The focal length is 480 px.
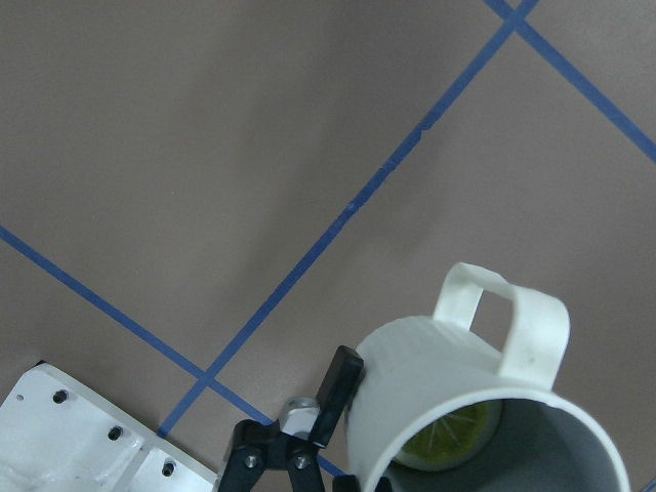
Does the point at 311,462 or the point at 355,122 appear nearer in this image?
the point at 311,462

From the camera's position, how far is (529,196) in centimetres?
38.5

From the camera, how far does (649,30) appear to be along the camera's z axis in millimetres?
350

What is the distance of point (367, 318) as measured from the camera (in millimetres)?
418

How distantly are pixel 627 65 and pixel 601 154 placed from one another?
0.067 metres

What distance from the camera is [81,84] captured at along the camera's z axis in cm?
37.2

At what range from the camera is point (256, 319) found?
0.421m

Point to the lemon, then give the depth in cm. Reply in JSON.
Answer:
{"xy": [451, 446], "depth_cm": 22.7}

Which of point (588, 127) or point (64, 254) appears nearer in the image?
point (588, 127)

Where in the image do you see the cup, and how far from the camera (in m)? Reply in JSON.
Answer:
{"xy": [431, 380], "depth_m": 0.161}

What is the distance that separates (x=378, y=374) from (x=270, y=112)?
9.87 inches

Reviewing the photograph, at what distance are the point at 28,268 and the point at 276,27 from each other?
0.294m

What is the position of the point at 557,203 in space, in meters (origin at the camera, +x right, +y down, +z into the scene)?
(0.185, -0.037, 0.386)

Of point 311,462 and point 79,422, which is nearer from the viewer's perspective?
point 311,462

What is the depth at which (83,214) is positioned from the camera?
15.75 inches

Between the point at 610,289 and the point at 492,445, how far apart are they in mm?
251

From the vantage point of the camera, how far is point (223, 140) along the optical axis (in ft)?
1.249

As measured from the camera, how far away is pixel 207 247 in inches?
15.93

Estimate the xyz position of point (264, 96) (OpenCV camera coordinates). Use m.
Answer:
(-0.049, -0.118, 0.371)
